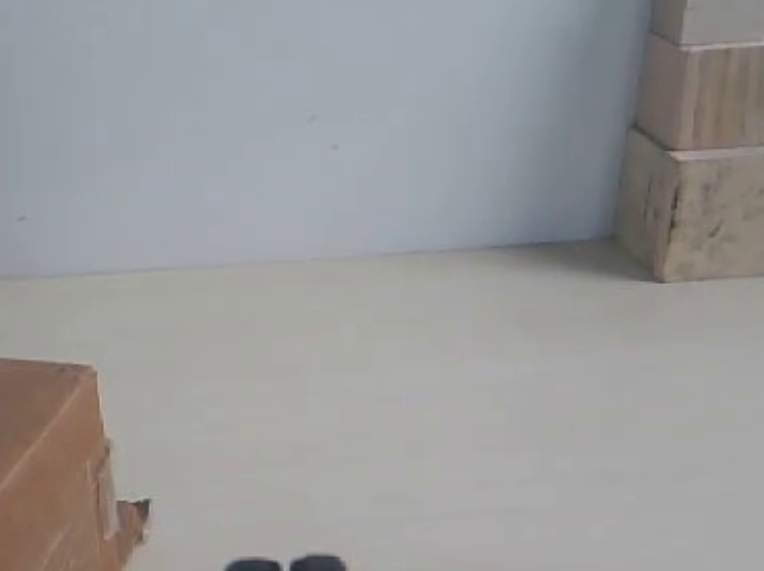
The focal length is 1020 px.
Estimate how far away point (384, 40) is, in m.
0.617
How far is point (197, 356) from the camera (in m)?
0.572
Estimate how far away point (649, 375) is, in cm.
53.7
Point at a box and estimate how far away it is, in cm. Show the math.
Pixel: (702, 216)
Endpoints: (700, 278), (716, 151)
Apparent size = √((716 - 700)² + (278 - 151)²) = 128 px
Real size ≈ 7.9 cm
Distance from the camera = focal length × real size / apparent size = 1020 × 7.9 / 128 = 63.0 cm
